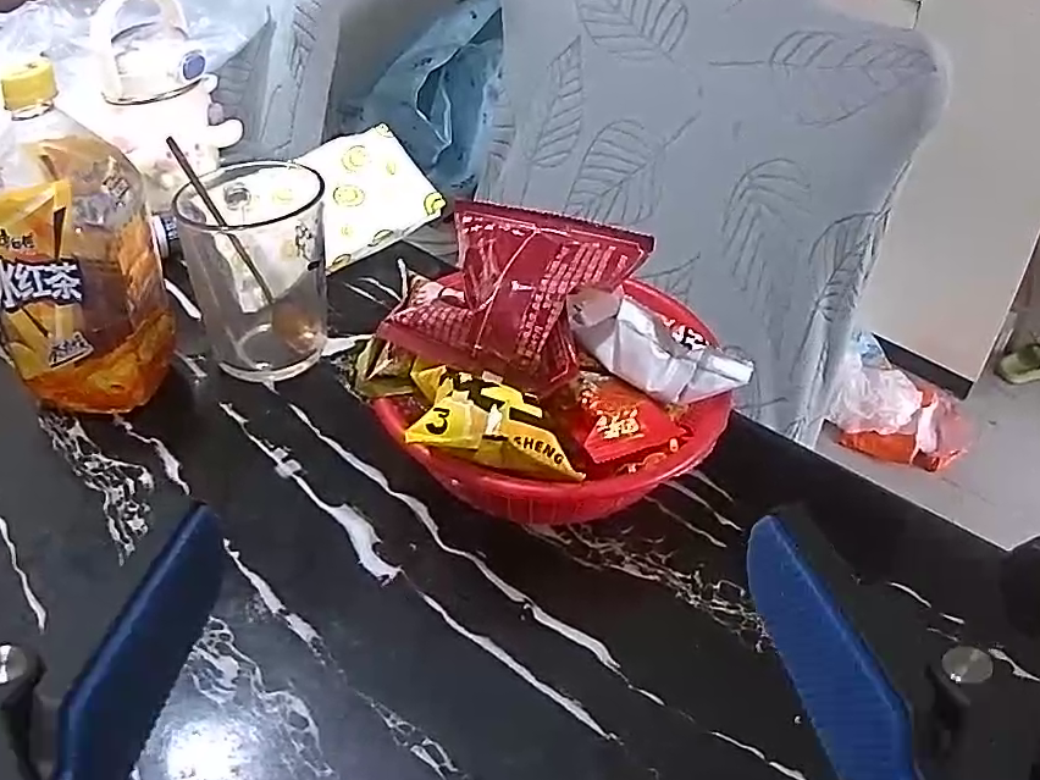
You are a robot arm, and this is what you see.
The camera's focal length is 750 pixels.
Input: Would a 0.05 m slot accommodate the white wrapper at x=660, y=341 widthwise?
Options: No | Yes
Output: Yes
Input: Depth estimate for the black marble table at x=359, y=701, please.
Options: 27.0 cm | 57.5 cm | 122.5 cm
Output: 27.0 cm
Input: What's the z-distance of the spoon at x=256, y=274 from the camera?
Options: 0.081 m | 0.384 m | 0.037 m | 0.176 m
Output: 0.384 m
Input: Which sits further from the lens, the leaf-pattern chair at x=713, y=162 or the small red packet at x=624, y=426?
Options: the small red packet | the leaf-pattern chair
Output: the leaf-pattern chair
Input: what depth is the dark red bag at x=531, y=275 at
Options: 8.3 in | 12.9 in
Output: 12.9 in
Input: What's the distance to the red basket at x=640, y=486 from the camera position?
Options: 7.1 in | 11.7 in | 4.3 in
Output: 11.7 in
